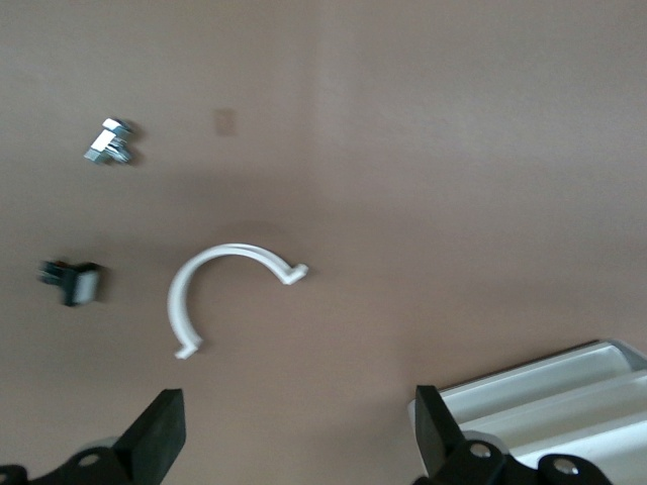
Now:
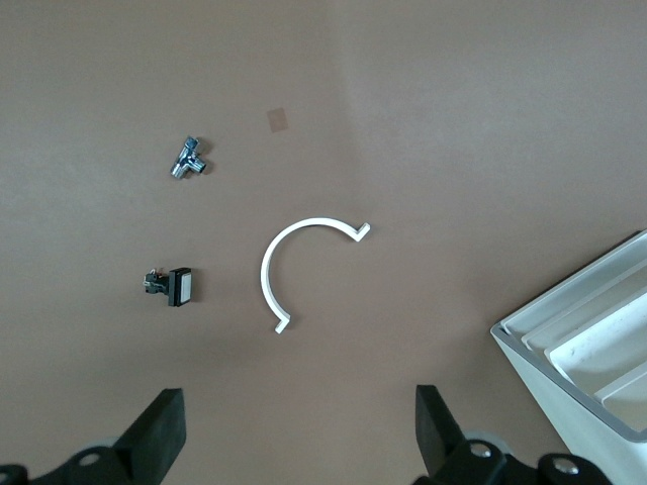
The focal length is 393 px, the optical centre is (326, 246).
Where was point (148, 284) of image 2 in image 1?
[41, 273]
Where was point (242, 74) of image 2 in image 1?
[192, 56]
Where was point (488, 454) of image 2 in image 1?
on the gripper
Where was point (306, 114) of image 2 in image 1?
[261, 124]
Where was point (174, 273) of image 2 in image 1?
[72, 270]
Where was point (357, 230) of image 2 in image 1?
[290, 271]
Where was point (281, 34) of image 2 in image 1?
[249, 18]
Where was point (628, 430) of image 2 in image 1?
out of view
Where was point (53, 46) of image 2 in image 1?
out of view
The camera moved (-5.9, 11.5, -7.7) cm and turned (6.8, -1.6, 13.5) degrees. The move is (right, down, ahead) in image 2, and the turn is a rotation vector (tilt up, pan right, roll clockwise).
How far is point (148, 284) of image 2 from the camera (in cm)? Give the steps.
Match in image 1: (41, 273)
Lens distortion: small
Without the rotation = (41, 273) rotated by (-6.8, 1.6, -13.5) degrees = (70, 385)
Shift in y = 385 - 284 = 101 px
Pixels from centre = 385 - 246 = 139 px
Depth = (focal length * move down - pixels from centre * move ahead) / shift = (393 * 11.5 - 139 * (-7.7)) / 101 = (4519.5 - (-1070.3)) / 101 = 5589.8 / 101 = 55.3 cm
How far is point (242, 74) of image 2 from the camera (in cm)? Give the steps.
Match in image 1: (192, 56)
Lens distortion: small
Without the rotation = (192, 56) rotated by (-6.8, 1.6, -13.5) degrees = (176, 144)
Shift in y = 144 - 74 = 70 px
Pixels from centre = 144 - 246 = -102 px
Depth = (focal length * move down - pixels from centre * move ahead) / shift = (393 * 11.5 - (-102) * (-7.7)) / 70 = (4519.5 - 785.4) / 70 = 3734.1 / 70 = 53.3 cm
